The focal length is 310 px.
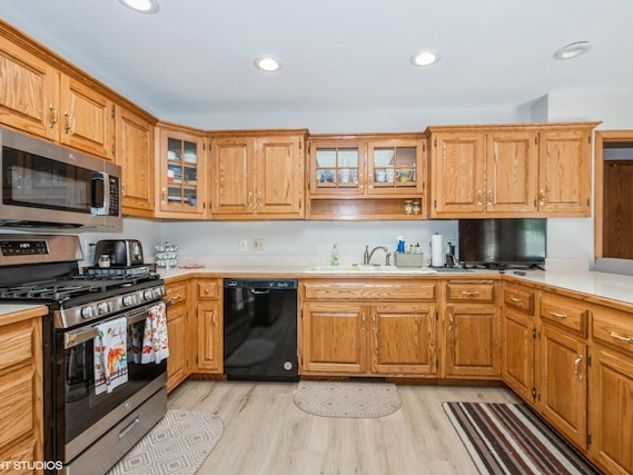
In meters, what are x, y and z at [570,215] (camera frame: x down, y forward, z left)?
(-0.19, 2.48, -2.10)

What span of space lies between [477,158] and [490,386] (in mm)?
1870

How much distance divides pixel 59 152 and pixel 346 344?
2205mm

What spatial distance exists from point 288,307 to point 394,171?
60.5 inches

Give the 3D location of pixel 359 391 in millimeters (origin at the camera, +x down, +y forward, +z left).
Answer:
(1188, 2380, -340)

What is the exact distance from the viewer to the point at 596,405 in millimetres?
1434

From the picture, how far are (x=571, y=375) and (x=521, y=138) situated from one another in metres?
1.85

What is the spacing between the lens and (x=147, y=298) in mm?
1860

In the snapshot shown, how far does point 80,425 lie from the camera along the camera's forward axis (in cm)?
142

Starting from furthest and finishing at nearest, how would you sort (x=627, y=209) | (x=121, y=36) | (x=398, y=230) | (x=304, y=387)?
1. (x=627, y=209)
2. (x=398, y=230)
3. (x=304, y=387)
4. (x=121, y=36)

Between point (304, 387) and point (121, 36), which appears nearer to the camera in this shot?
point (121, 36)

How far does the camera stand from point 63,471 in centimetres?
135

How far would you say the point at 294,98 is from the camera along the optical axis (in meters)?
2.79

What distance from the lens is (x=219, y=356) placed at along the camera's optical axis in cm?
253

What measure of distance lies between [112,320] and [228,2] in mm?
1751

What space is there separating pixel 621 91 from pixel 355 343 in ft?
10.2

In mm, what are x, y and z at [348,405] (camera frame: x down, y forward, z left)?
(1189, 2179, -232)

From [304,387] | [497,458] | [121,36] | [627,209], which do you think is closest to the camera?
[497,458]

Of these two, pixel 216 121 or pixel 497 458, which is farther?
pixel 216 121

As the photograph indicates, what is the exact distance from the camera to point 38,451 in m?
1.28

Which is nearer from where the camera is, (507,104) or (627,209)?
(507,104)

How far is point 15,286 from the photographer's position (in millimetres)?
1648

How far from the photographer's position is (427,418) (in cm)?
201
